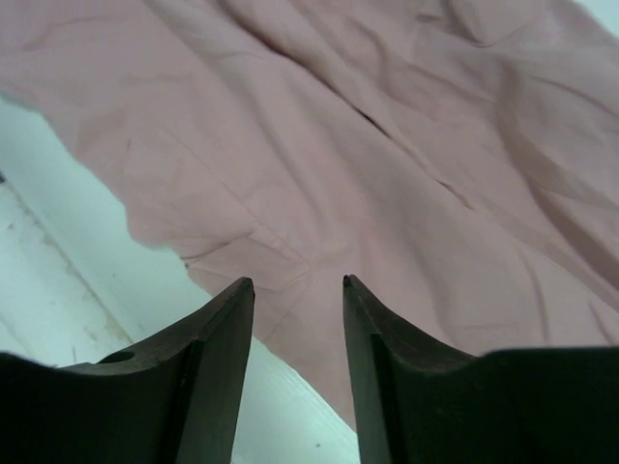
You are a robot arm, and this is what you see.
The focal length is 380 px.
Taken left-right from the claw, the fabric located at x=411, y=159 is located 0.074 meters to the right.
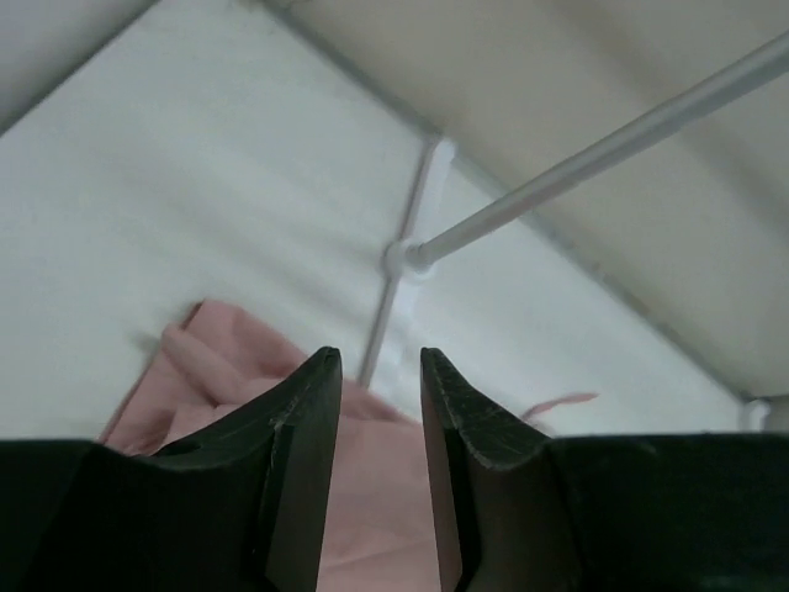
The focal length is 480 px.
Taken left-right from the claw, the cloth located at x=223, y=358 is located 0.146 meters to the left.
